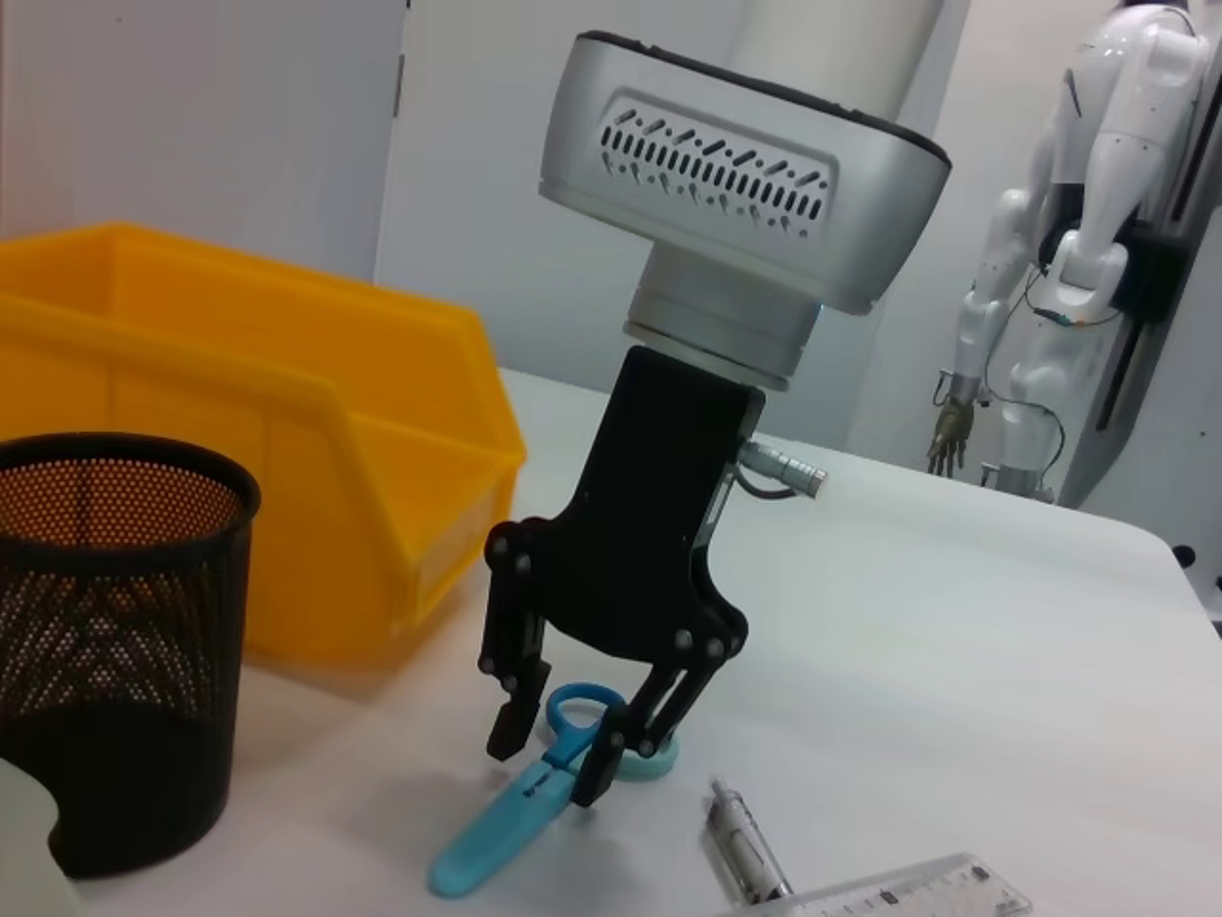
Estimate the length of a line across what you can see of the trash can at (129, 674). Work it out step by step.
True size ≈ 12.8 cm
Endpoints: (129, 436), (129, 868)
Size in pixels = 868 - 436 = 432 px
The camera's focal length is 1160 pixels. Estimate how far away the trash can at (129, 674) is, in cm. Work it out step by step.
Depth = focal length * true size / size in pixels = 1160 * 12.8 / 432 = 34.4 cm
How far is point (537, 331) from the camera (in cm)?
90.8
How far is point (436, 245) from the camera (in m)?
0.90
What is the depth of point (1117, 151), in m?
1.69
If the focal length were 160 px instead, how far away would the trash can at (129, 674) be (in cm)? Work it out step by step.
Depth = focal length * true size / size in pixels = 160 * 12.8 / 432 = 4.7 cm
